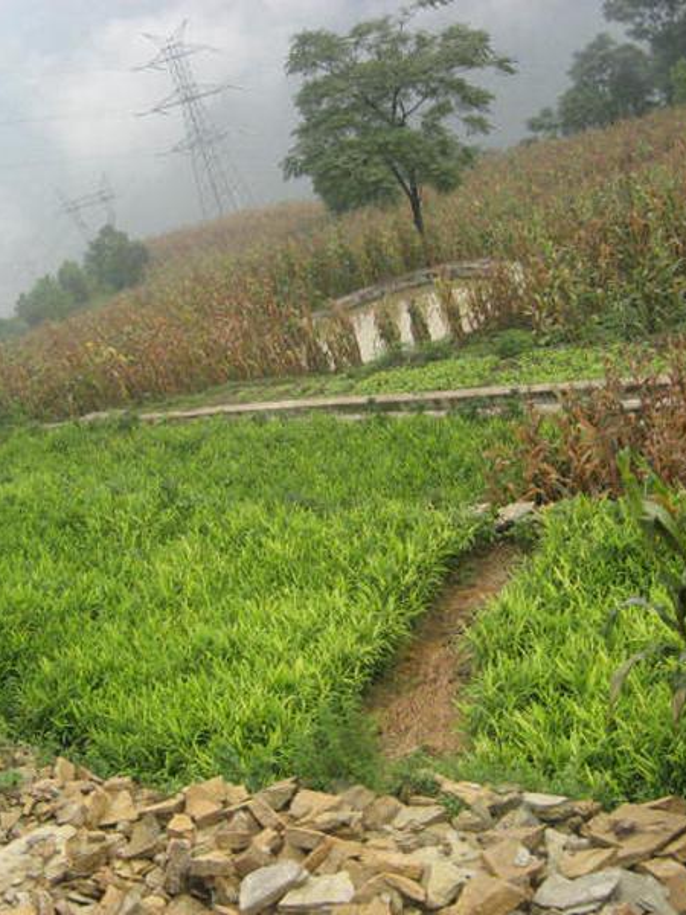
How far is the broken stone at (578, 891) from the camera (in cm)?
223.6
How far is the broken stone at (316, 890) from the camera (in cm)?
238.7
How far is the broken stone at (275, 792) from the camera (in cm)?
304.5
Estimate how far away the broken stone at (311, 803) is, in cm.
295.9
